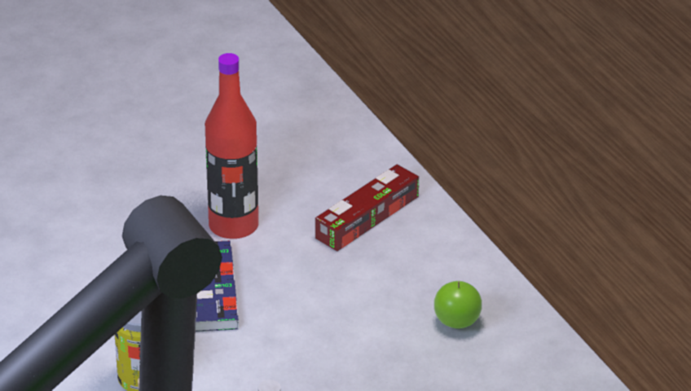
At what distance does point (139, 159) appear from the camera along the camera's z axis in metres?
3.775

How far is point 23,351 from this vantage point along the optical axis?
2.840m

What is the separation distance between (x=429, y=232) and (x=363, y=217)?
4.13 inches

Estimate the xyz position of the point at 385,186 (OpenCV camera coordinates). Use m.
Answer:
(0.060, -0.013, 3.653)

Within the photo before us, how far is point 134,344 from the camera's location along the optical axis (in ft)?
10.772

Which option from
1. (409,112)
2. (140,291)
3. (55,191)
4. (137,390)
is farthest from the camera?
(409,112)

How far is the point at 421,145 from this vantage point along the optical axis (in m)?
5.195

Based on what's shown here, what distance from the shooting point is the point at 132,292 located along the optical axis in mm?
2876

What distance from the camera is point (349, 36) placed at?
18.120ft

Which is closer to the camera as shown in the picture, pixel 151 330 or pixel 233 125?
pixel 151 330

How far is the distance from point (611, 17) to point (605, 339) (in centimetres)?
113.1

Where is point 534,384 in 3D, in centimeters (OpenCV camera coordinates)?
(26.3, 26.3, 336.8)

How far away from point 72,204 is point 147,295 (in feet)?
2.701

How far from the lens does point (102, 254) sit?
3.589 m

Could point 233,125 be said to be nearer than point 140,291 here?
No

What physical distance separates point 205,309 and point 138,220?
22.16 inches

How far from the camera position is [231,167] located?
353.7 centimetres
